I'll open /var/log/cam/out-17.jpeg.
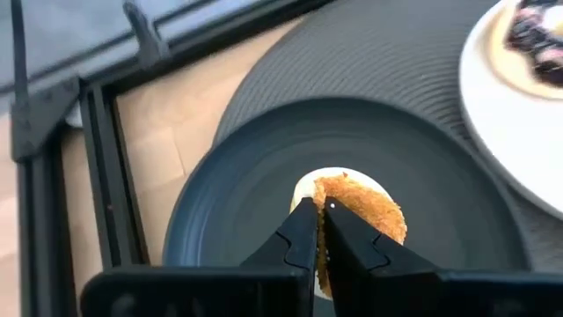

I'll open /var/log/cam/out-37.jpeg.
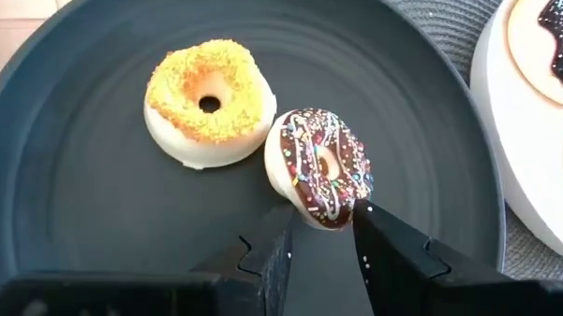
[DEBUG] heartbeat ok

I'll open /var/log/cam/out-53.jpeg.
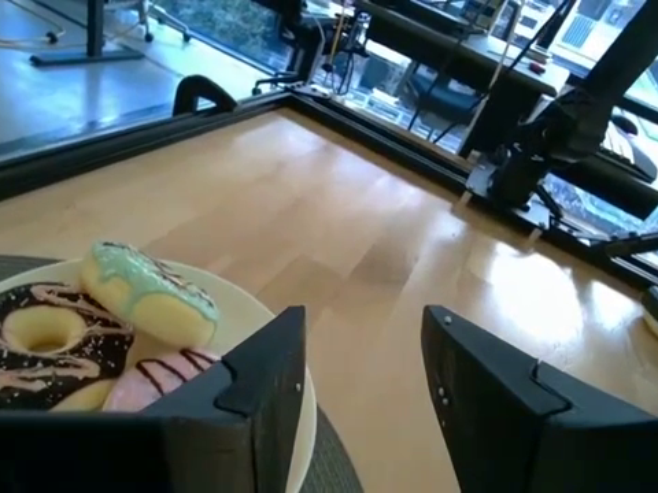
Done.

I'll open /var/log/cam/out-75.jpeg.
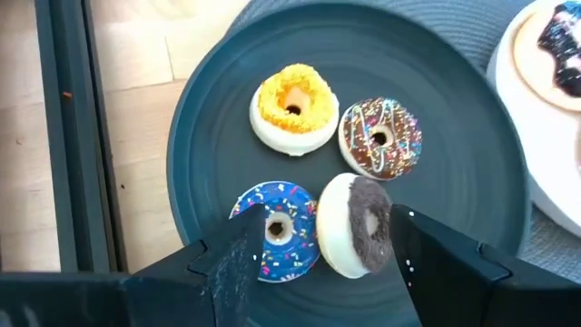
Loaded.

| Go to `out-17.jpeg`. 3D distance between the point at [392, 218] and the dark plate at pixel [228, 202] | 0.108 m. |
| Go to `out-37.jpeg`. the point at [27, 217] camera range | 0.096 m. |
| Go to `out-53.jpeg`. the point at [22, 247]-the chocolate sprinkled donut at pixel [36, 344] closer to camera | The chocolate sprinkled donut at pixel [36, 344]. |
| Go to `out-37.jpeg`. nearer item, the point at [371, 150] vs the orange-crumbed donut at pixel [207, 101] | The orange-crumbed donut at pixel [207, 101]. |
